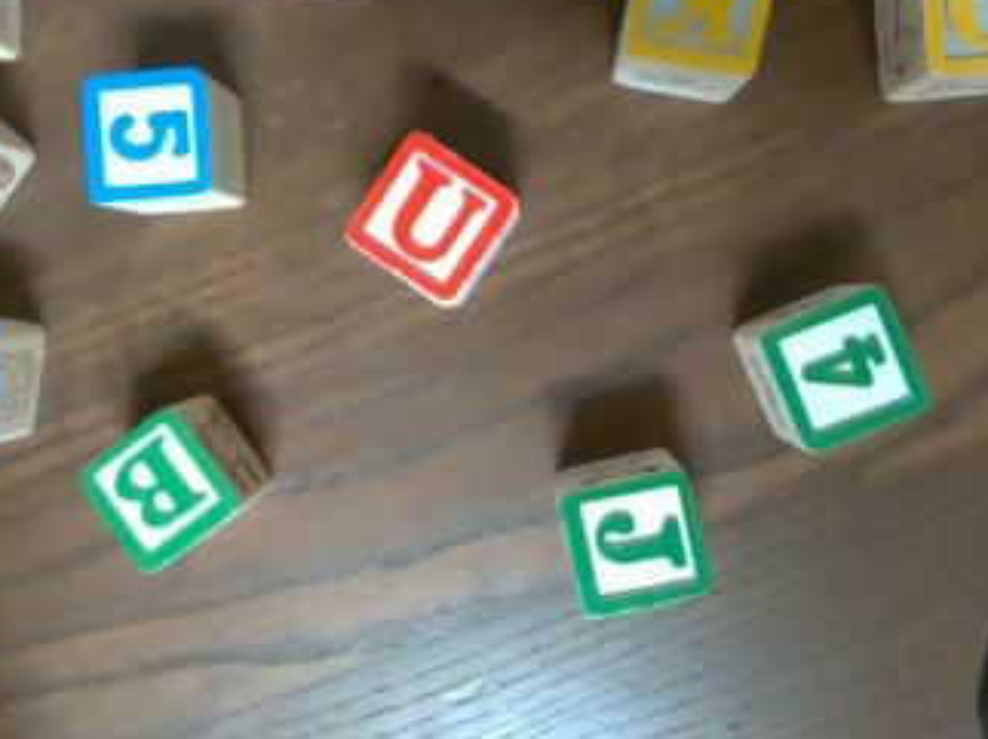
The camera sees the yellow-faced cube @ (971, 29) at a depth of 22 centimeters.
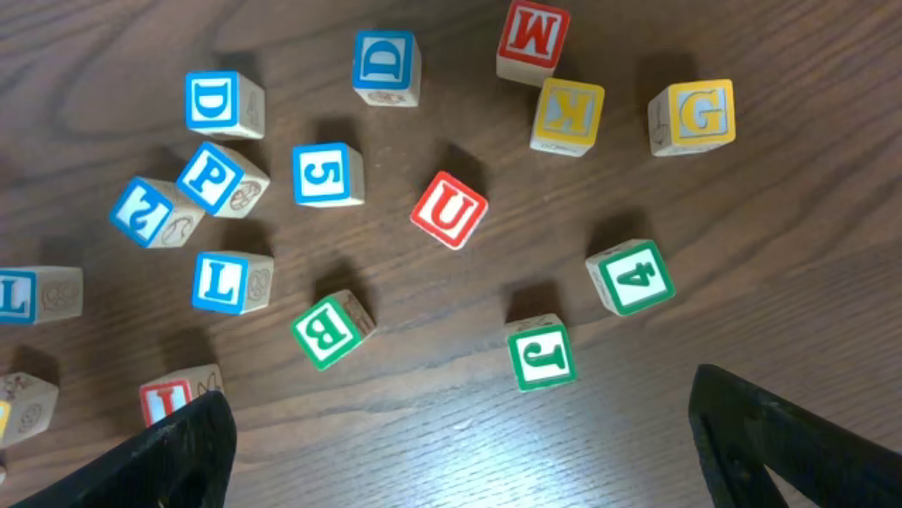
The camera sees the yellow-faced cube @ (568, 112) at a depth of 23 centimeters.
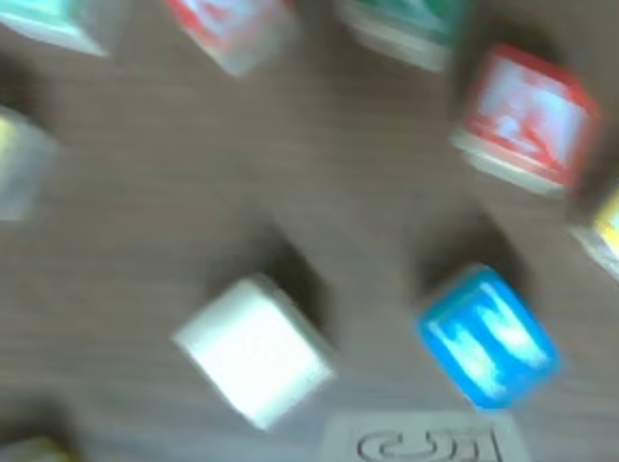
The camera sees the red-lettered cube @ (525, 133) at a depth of 21 centimeters.
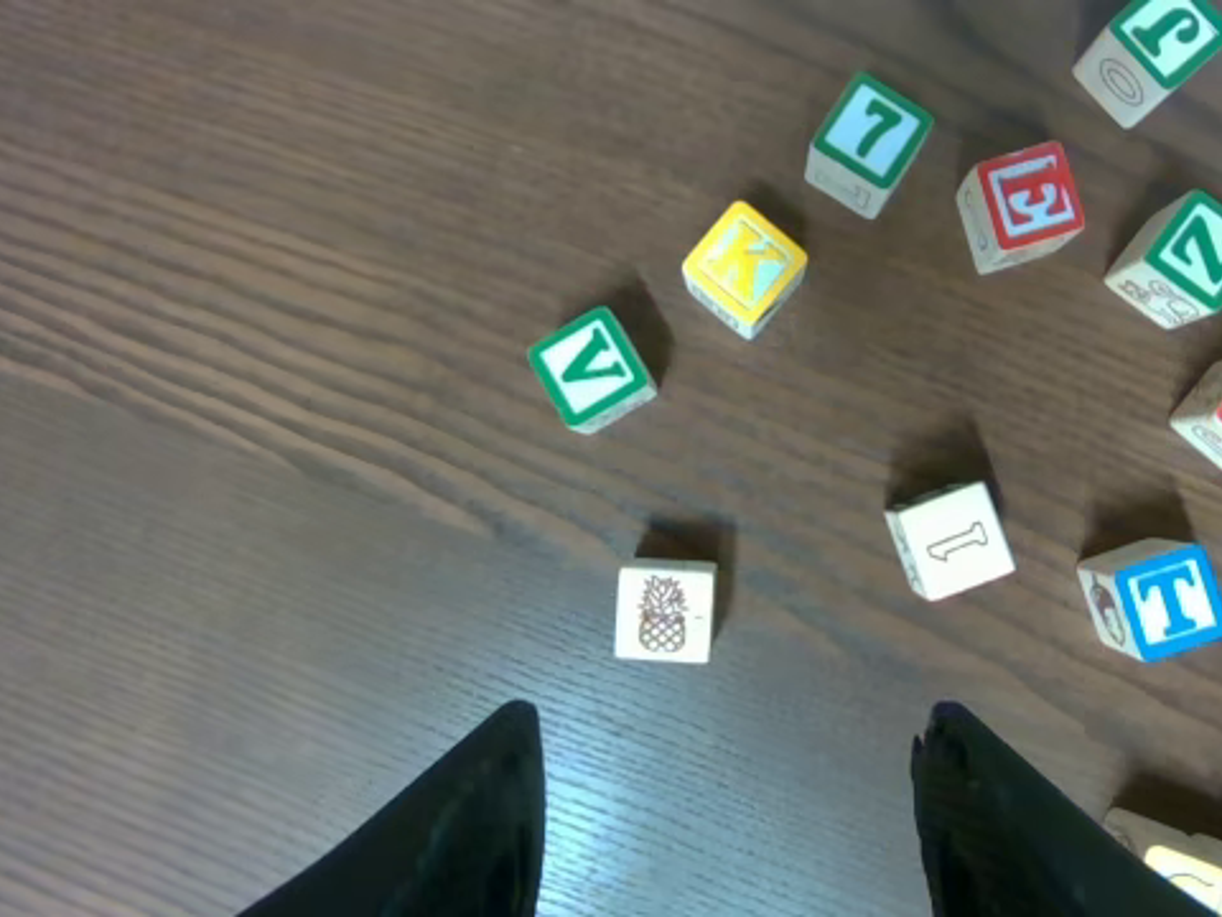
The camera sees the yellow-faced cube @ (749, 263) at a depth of 27 centimeters.
